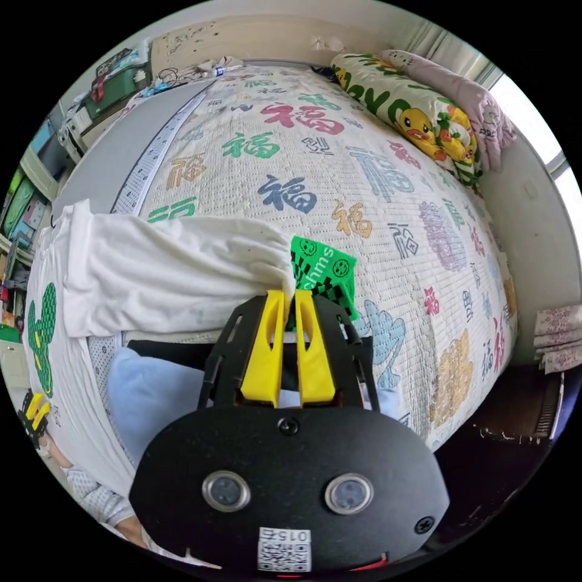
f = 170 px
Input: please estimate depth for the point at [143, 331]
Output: It's 206 millimeters away.
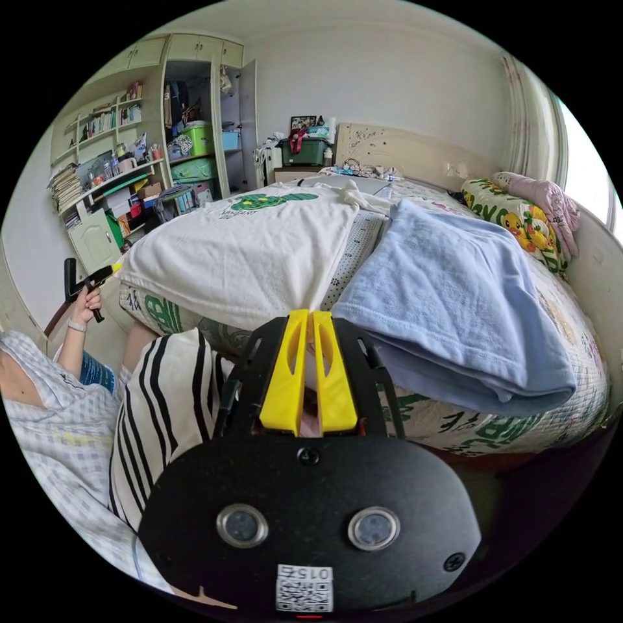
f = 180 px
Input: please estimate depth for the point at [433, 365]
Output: It's 191 millimeters away.
